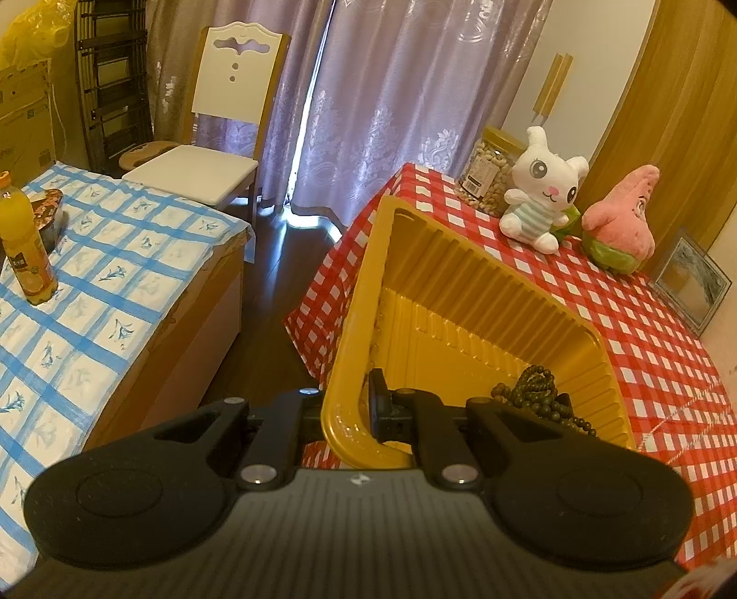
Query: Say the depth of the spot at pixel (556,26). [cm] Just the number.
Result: 76.8
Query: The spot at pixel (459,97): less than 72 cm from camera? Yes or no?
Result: No.
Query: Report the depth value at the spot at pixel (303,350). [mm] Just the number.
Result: 965
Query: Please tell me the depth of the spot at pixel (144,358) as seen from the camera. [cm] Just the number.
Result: 50.3
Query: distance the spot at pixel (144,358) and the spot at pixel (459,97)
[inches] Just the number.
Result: 55.7
